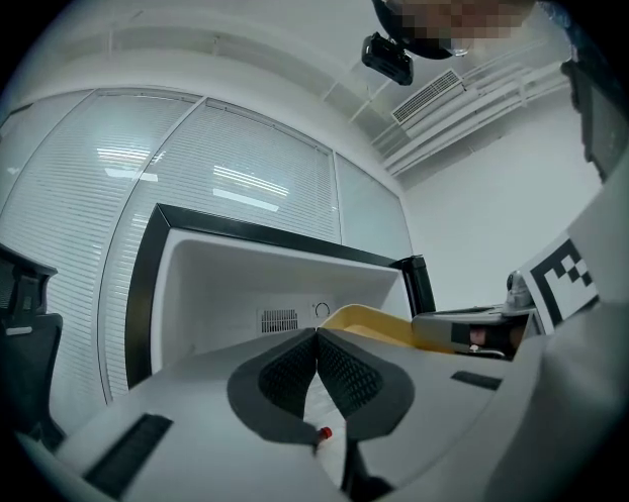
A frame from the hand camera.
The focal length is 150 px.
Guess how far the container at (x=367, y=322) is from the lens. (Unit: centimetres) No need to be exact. Somewhere near 19 cm.
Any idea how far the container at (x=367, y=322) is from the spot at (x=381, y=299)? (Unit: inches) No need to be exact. It comes to 6 in.
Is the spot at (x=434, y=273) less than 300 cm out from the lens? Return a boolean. true
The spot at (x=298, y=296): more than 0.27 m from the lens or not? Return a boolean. true
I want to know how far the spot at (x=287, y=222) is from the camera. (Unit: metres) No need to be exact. About 0.77 m from the camera.
